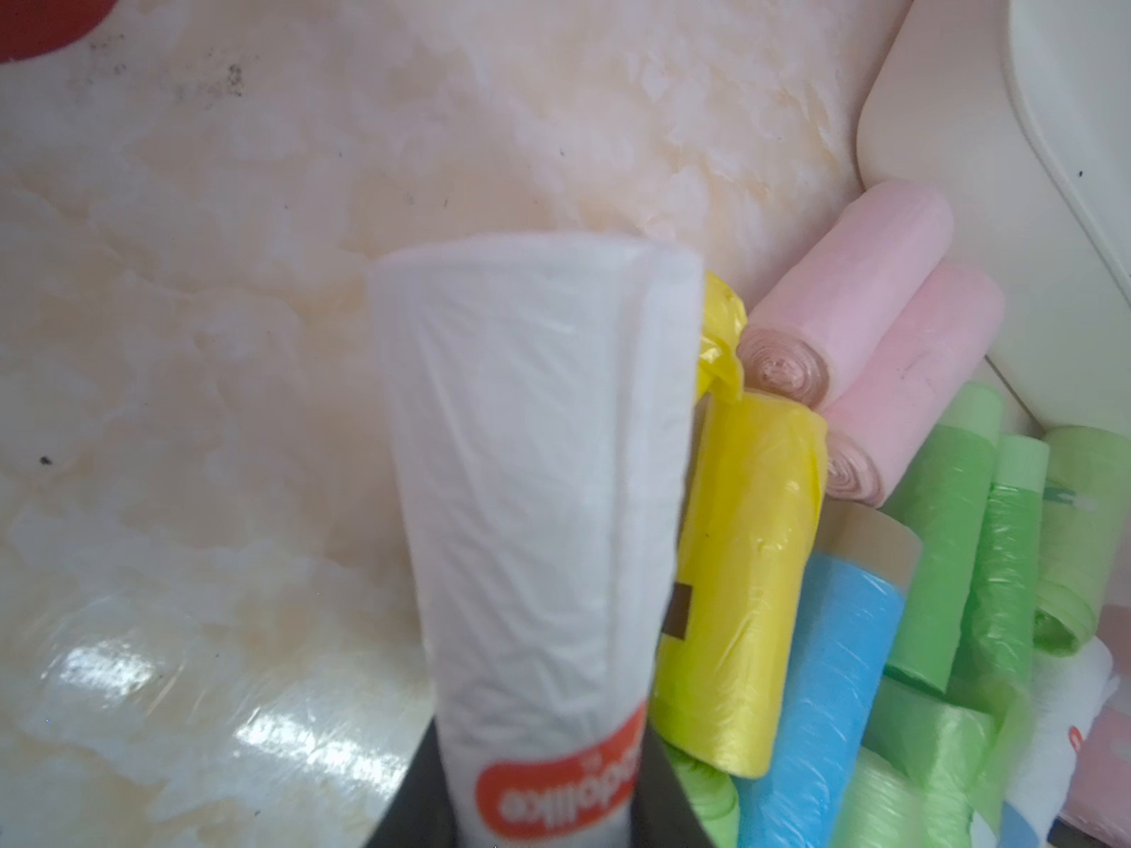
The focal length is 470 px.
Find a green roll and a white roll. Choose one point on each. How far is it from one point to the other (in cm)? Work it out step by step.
Green roll: pixel (1094, 457), depth ~ 28.5 cm
White roll: pixel (1075, 681), depth ~ 25.5 cm
Gap across the image ~ 12.0 cm
Depth gap = 28.5 - 25.5 = 3.0 cm
Total distance = sqrt(gap across the image**2 + depth gap**2) = sqrt(12.0**2 + 3.0**2) = 12.4 cm
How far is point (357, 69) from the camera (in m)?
0.17
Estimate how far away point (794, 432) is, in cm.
18.1
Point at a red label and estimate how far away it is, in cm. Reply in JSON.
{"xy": [538, 814], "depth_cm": 5.5}
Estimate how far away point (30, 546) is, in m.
0.13
